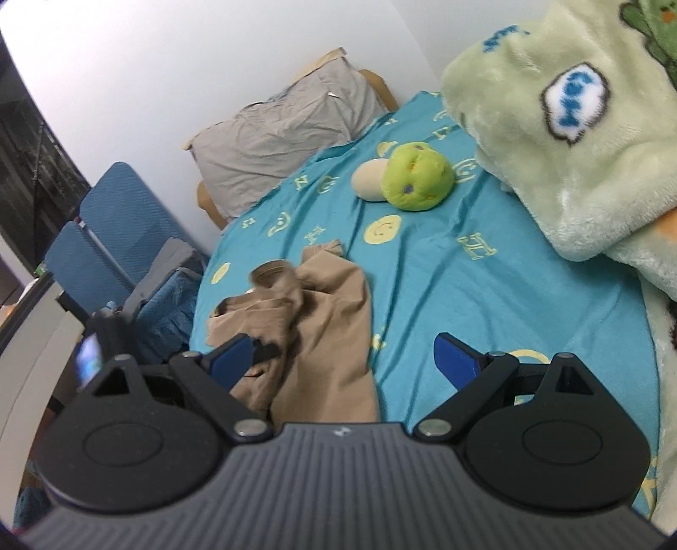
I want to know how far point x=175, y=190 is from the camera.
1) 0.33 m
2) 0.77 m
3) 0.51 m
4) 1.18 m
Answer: 4) 1.18 m
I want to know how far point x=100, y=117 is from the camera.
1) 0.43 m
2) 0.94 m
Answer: 2) 0.94 m
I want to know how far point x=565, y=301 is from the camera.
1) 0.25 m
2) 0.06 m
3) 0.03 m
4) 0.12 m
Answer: 1) 0.25 m
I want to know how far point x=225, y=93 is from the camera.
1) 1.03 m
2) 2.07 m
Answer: 1) 1.03 m
